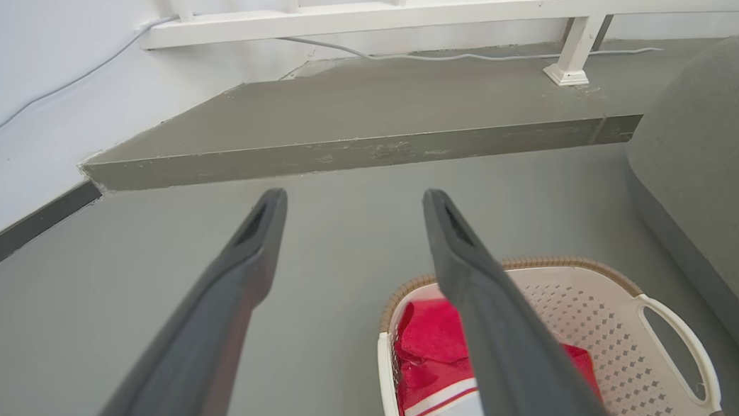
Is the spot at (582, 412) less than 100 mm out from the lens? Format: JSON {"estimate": true}
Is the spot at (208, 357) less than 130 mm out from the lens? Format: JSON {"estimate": true}
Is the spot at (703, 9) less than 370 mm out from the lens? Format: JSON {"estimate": false}
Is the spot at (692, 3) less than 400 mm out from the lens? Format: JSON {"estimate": false}
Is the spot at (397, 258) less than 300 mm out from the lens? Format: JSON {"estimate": false}
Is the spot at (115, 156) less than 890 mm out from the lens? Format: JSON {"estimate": true}
